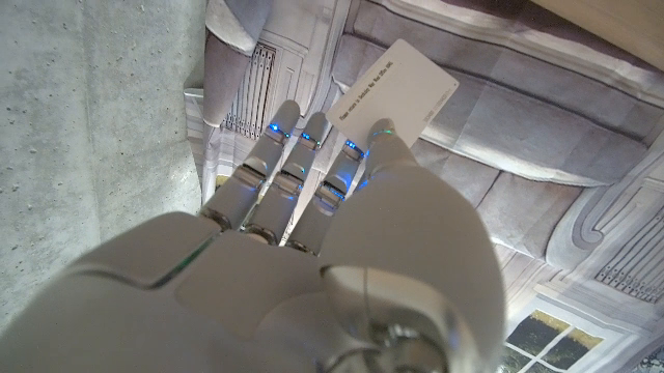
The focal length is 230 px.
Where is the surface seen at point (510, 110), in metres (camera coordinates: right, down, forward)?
(0.305, -0.134, 0.397)

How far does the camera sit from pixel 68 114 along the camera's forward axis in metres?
0.36

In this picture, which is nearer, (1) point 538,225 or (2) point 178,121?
(1) point 538,225

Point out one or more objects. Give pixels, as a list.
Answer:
- white card (394, 94)

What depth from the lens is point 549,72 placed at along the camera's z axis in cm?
37.2

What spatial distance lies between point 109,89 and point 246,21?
261 mm

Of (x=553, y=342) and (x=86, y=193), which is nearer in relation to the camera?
(x=86, y=193)

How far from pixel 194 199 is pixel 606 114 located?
3.452 ft

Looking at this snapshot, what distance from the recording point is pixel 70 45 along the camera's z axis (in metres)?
0.33

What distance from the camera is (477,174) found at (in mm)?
440

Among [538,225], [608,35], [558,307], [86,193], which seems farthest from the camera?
[558,307]

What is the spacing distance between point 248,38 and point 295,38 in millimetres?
87

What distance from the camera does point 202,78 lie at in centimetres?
60.1

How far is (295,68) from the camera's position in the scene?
46.3 cm

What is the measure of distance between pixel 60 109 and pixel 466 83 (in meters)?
0.65

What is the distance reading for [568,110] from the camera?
15.25 inches

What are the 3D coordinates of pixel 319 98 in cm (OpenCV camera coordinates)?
(-3.0, -18.1, 47.4)

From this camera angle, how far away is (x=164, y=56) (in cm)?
47.3
